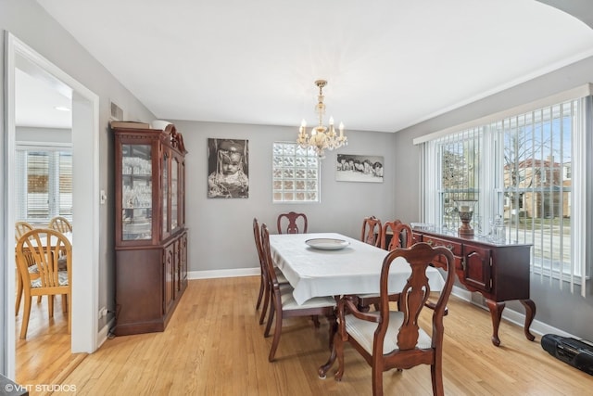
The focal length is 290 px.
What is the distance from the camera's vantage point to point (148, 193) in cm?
277

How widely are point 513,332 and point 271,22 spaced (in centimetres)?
339

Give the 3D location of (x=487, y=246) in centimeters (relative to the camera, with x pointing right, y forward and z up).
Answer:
(169, 253, -43)

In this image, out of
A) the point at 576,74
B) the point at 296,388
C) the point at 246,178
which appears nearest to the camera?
the point at 296,388

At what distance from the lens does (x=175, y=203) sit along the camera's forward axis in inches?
140

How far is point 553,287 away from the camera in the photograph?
2576mm

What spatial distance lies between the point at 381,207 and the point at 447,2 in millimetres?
3710

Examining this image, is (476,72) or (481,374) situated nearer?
(481,374)

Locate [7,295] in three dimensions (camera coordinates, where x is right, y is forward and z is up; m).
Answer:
(-1.46, 1.45, -0.49)

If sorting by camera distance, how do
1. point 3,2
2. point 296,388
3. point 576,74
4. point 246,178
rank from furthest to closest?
point 246,178 → point 576,74 → point 296,388 → point 3,2

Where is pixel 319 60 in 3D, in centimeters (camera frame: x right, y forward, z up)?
(19, 240, 115)

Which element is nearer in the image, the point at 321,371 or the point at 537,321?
the point at 321,371

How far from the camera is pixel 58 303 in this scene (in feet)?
11.1

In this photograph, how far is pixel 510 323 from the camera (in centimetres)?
291

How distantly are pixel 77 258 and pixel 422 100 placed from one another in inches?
151

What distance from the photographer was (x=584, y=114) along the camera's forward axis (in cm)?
230

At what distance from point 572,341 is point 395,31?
8.88 feet

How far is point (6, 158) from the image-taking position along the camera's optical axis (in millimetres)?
1425

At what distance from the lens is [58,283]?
270 centimetres

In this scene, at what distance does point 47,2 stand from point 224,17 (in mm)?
1023

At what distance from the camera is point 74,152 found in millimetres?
2273

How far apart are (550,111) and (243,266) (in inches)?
163
